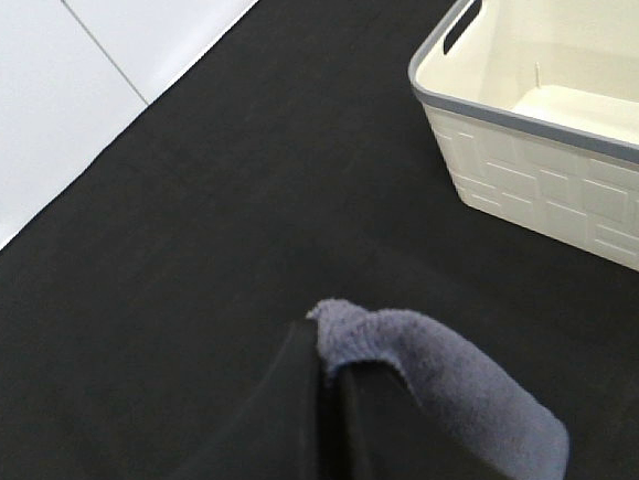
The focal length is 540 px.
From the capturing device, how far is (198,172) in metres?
0.892

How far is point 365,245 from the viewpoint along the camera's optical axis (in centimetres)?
69.8

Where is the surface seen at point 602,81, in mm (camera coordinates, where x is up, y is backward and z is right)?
(201, -687, 357)

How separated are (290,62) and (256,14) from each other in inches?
7.74

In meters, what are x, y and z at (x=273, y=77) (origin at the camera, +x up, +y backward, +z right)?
(0.287, -0.953, -0.082)

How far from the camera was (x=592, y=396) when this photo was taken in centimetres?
51.9

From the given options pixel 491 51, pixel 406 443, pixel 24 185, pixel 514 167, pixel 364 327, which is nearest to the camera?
pixel 406 443

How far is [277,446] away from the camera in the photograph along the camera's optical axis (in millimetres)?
73

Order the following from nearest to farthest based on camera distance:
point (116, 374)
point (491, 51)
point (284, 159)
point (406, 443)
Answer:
1. point (406, 443)
2. point (491, 51)
3. point (116, 374)
4. point (284, 159)

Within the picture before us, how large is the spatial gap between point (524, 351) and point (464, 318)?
0.229 feet

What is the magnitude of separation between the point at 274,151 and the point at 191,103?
0.252 m

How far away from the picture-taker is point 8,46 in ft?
2.841

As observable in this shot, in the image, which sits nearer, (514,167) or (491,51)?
(514,167)

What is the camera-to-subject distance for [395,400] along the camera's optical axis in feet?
0.277

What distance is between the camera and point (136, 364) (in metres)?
0.731

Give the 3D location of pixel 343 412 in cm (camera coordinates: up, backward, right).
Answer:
(-2.7, -8.6, 0.4)

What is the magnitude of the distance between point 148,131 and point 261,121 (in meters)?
0.240

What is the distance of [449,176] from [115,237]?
20.95 inches

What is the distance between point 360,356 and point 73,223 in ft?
3.093

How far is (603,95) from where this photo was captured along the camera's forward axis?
2.300 ft

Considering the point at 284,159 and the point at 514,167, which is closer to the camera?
the point at 514,167

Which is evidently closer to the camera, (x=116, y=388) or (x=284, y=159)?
(x=116, y=388)

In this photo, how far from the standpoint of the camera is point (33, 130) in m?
0.939
